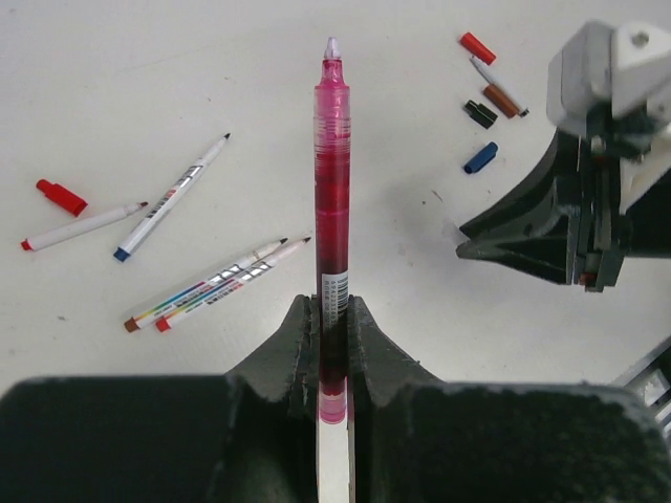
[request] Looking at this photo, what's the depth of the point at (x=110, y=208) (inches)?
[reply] The depth is 12.3 inches.
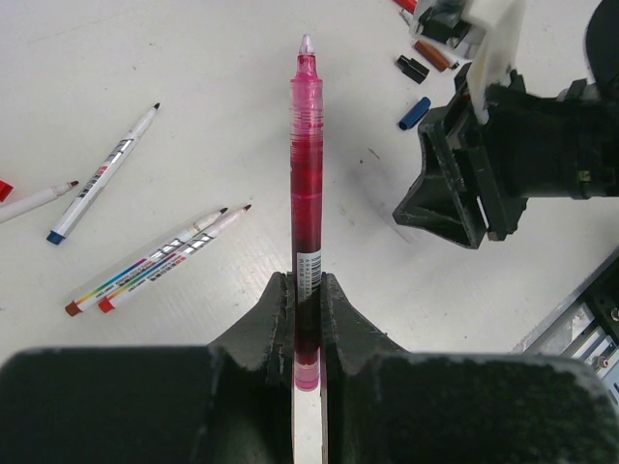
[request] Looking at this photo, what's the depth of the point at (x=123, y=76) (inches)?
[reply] The depth is 12.2 inches.
